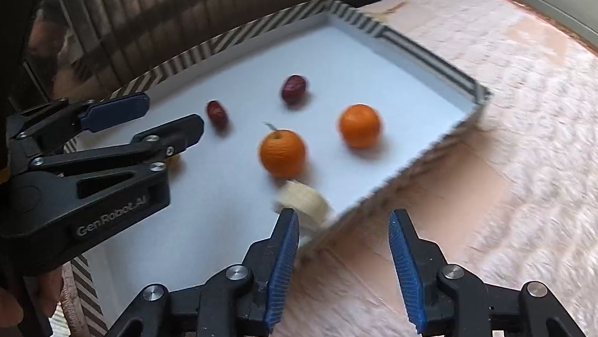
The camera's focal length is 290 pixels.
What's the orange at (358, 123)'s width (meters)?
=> approximately 0.030 m
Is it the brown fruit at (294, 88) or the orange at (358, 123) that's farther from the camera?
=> the brown fruit
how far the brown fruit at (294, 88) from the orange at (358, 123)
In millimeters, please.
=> approximately 70 mm
